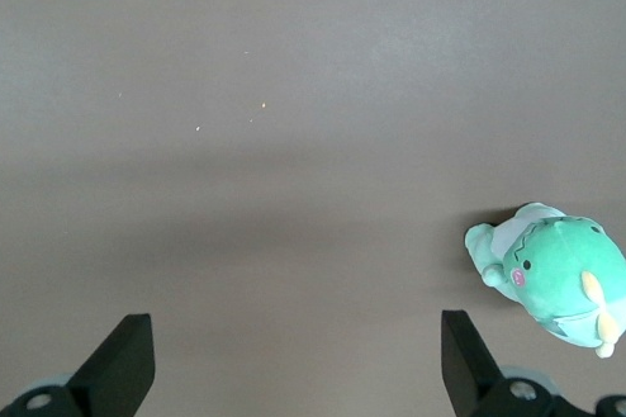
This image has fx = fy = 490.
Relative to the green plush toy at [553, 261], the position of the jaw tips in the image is lower.
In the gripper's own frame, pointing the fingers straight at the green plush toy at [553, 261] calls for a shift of 0.20 m to the right and 0.07 m down.
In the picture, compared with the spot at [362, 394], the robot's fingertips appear higher.
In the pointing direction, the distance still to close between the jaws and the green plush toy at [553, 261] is 0.24 m.
